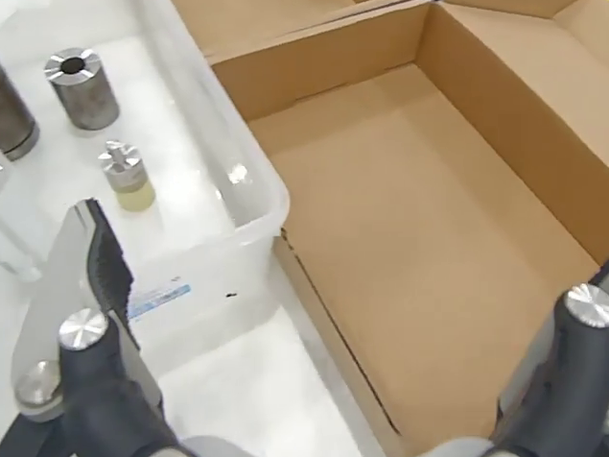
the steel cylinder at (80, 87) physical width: 3.6 cm
